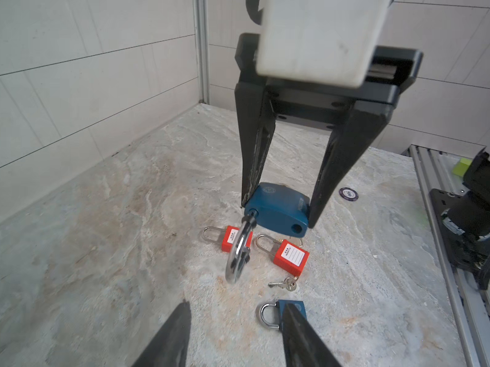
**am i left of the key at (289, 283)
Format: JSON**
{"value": true}

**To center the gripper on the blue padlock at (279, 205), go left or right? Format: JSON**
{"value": "right"}

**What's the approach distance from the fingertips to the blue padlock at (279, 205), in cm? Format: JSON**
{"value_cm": 6}

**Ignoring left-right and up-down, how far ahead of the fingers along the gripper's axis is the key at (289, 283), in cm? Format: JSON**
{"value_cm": 16}

